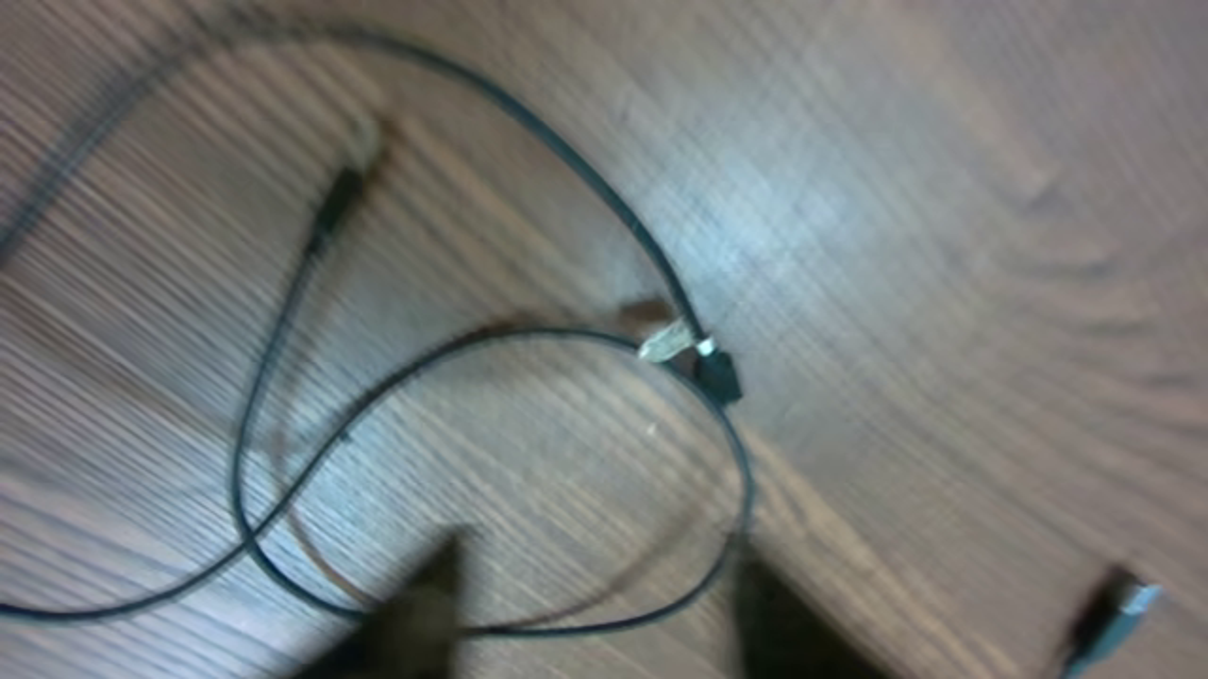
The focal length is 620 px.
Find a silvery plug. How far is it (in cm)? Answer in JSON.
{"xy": [672, 347], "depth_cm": 19.0}
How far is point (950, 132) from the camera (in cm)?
17.7
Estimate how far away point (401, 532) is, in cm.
20.4
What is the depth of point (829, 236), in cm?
18.4
